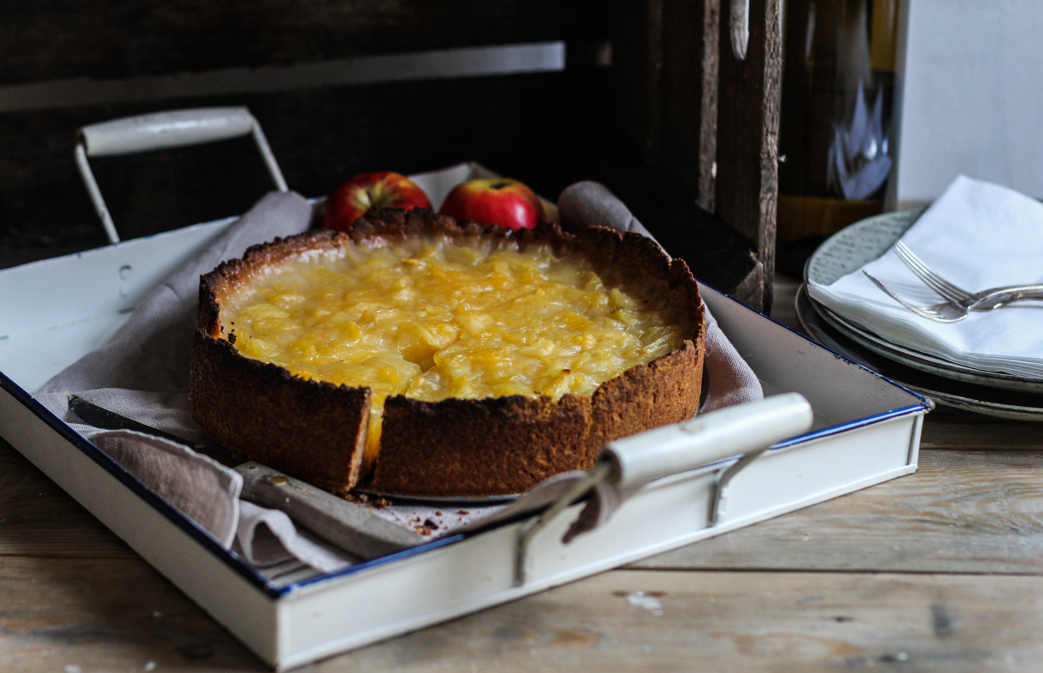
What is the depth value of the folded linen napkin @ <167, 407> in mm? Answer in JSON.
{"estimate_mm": 769}
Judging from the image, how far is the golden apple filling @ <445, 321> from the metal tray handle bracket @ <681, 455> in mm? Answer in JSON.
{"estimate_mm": 210}
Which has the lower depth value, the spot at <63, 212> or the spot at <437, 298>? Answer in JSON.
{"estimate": "spot at <437, 298>"}
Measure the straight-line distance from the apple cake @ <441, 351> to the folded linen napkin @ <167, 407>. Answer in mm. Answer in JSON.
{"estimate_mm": 152}
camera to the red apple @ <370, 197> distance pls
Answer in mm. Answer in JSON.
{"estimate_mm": 980}
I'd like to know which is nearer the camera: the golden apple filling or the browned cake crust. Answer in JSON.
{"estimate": "browned cake crust"}
